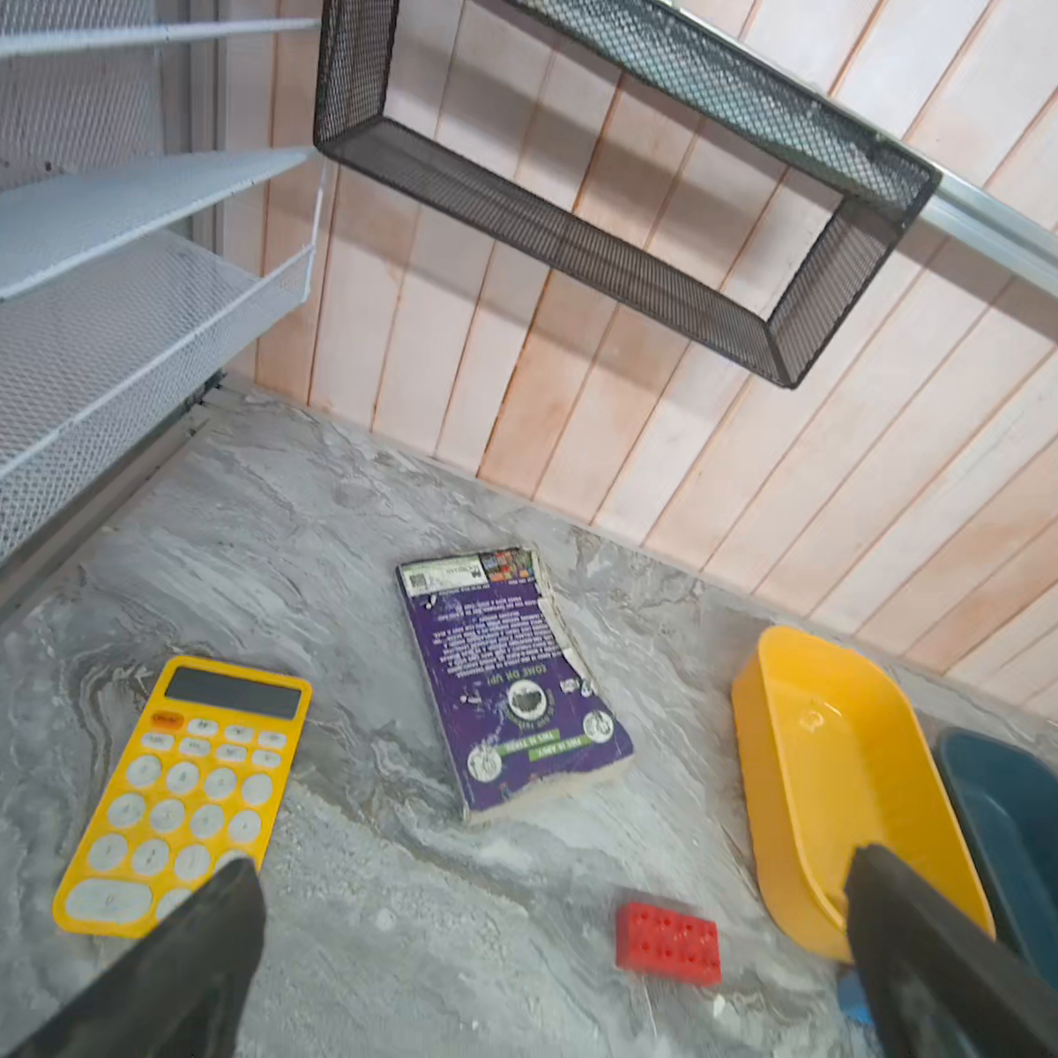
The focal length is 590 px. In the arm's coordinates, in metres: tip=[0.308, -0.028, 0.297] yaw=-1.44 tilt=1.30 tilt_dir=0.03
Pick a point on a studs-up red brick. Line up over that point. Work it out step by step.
Studs-up red brick: pixel (669, 942)
Where the gripper would land: below the image
Gap right in the image ≈ 0.182 m
Gap up in the image ≈ 0.076 m
Image right, in the arm's axes = (cos(yaw), sin(yaw)) = (cos(-1.44), sin(-1.44)) = (0.130, -0.991)
Image up, in the arm's axes = (-sin(yaw), cos(yaw)) = (0.991, 0.130)
Move = gap right × image right + gap up × image up = 0.182 × (0.130, -0.991) + 0.076 × (0.991, 0.130) = (0.099, -0.170) m
Target = tip + move = (0.308, -0.028) + (0.099, -0.170) = (0.407, -0.198) m
Length of the move = √(0.099² + (-0.170)²) = 0.197 m
Lined up before moving (within 0.02 m)? 0.197 ≥ 0.02, so no
